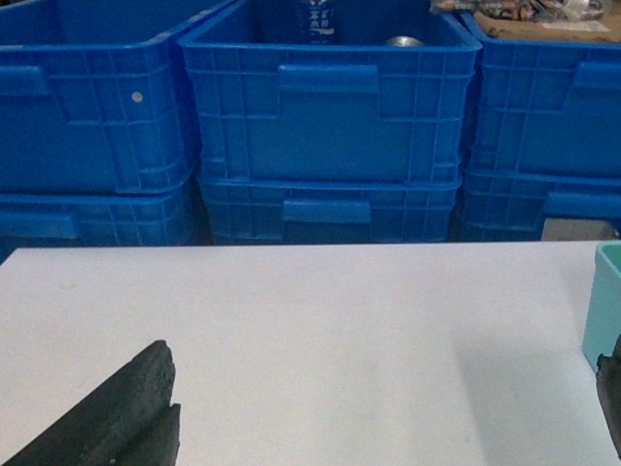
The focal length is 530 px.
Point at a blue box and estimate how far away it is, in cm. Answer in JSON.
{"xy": [356, 110], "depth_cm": 57.0}
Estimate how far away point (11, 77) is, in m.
0.504
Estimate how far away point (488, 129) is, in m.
0.627
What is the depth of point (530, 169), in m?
0.647
